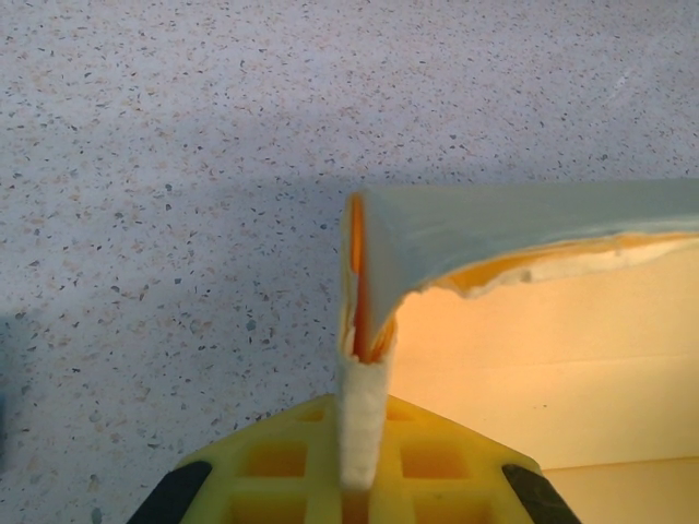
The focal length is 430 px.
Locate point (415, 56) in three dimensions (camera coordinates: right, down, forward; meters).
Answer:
(0.047, -0.145, 0.299)

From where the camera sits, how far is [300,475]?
0.07 m

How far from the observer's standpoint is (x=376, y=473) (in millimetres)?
60

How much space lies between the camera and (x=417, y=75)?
289mm

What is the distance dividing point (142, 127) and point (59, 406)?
144 mm

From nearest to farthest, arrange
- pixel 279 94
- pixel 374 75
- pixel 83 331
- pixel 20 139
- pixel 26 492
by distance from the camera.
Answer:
pixel 26 492 → pixel 83 331 → pixel 20 139 → pixel 279 94 → pixel 374 75

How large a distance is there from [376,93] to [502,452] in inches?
9.80

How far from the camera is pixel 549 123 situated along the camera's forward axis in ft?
0.95

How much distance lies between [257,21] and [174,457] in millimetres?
269

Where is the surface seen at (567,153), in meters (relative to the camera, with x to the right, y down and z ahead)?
(0.145, -0.072, 0.280)

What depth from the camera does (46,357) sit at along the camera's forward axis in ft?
0.54

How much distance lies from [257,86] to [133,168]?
0.09 metres

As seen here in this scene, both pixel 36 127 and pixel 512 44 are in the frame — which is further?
pixel 512 44

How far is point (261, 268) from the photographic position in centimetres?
20.1

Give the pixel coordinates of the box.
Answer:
(364, 328)

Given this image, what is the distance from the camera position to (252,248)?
8.07 inches

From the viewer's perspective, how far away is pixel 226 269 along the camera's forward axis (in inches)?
7.77

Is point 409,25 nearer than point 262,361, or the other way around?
point 262,361
